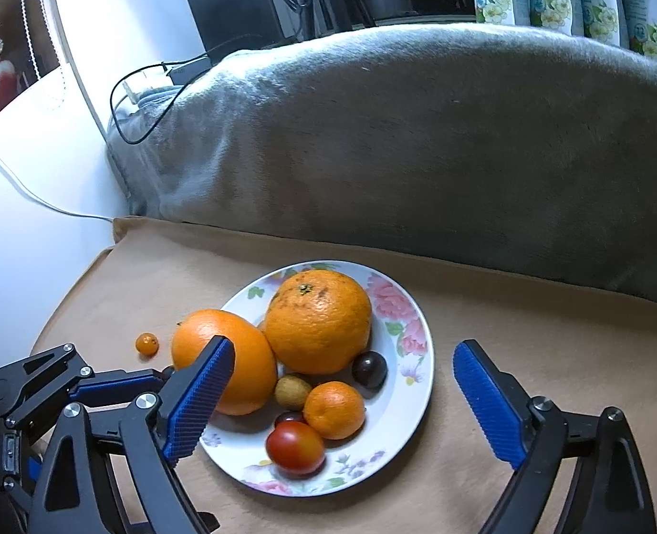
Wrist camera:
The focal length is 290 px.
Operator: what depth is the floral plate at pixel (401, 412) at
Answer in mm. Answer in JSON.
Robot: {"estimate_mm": 150}
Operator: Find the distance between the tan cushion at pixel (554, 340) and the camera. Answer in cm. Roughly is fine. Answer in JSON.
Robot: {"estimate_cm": 16}
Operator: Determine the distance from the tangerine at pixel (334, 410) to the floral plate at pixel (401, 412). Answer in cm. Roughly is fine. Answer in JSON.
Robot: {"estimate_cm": 4}
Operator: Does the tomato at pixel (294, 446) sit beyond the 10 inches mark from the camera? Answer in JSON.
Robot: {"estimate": false}
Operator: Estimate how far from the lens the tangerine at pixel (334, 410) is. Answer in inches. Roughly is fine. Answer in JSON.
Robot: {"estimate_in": 6}
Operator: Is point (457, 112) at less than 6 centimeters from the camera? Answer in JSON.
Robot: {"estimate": false}
